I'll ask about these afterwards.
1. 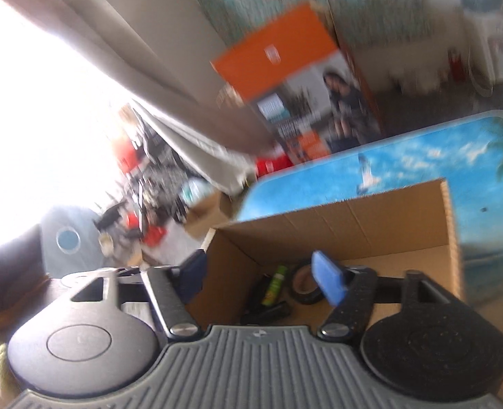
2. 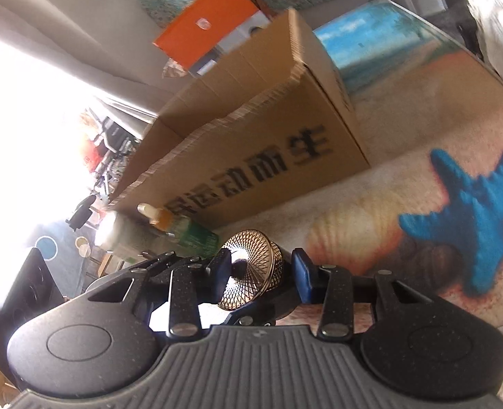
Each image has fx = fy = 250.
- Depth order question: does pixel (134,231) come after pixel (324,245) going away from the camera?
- Yes.
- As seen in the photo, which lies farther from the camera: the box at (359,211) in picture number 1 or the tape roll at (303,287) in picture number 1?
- It would be the tape roll.
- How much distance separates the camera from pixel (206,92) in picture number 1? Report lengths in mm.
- It's roughly 1352 mm from the lens.
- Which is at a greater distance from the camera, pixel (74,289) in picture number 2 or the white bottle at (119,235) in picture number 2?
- Pixel (74,289) in picture number 2 is further away.
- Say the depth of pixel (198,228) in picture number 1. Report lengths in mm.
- The camera is 1609 mm from pixel (198,228) in picture number 1.
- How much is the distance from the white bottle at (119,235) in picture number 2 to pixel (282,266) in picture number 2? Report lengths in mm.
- It comes to 237 mm.
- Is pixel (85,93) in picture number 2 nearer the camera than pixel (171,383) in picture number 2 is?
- No.
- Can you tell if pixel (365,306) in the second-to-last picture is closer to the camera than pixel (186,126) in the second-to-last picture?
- Yes.
